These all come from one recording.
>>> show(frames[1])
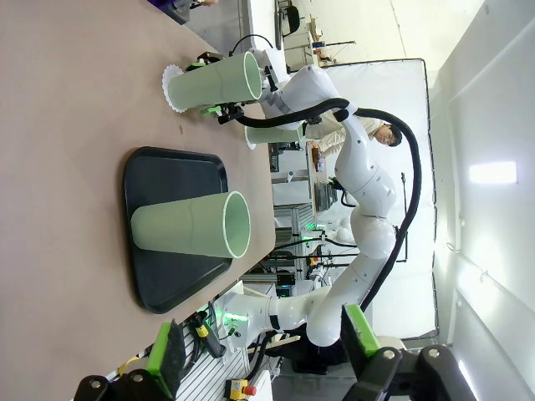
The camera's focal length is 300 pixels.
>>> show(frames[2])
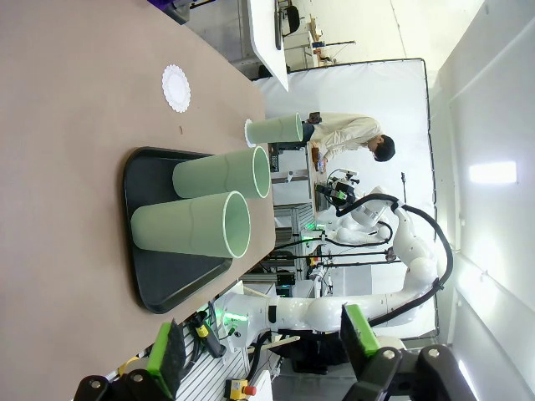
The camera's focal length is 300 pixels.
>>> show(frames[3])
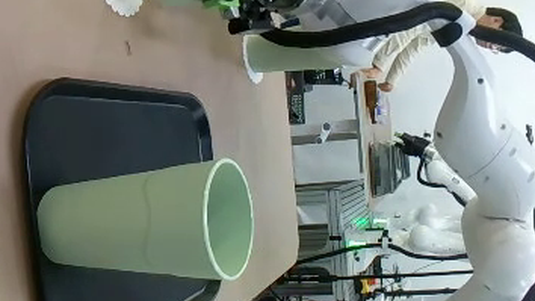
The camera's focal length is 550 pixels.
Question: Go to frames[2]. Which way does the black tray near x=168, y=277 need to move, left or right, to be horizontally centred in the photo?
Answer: right

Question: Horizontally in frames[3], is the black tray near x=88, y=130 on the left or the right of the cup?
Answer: left

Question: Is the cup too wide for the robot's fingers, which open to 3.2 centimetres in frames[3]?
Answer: yes

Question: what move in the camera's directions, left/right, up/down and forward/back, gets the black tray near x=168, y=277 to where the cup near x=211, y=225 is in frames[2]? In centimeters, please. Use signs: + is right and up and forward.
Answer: (+10.5, +10.2, -15.3)

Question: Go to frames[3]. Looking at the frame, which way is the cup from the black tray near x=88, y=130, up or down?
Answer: down

